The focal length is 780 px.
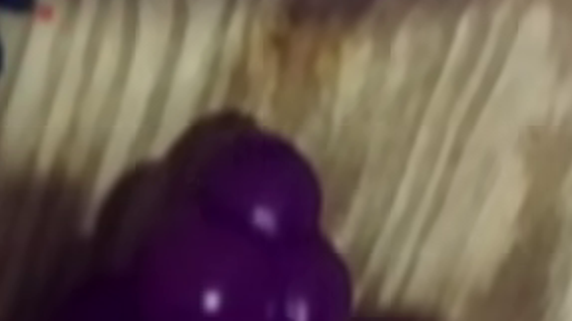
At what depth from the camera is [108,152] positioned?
0.432ft

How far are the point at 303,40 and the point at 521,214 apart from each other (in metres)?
0.055

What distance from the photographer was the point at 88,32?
0.127 metres

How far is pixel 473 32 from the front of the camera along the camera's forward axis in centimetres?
13.9

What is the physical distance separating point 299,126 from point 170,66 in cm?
2.5

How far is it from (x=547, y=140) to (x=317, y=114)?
47 mm

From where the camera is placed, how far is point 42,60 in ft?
0.417

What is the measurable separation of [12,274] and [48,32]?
0.044 meters

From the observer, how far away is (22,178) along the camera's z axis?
0.130 metres

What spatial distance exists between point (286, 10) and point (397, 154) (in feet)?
0.108

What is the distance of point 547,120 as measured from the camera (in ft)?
0.474

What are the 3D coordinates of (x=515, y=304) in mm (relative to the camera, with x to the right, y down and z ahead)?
(47, 28, 151)

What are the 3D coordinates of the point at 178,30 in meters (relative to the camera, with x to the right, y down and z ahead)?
(-0.018, -0.022, 0.130)

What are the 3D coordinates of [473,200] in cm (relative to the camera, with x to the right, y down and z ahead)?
(3.6, 0.7, 14.5)

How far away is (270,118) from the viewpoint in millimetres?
136

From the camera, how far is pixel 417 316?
0.484ft

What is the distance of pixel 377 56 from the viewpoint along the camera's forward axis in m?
0.137

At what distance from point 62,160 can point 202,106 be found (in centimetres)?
2.6
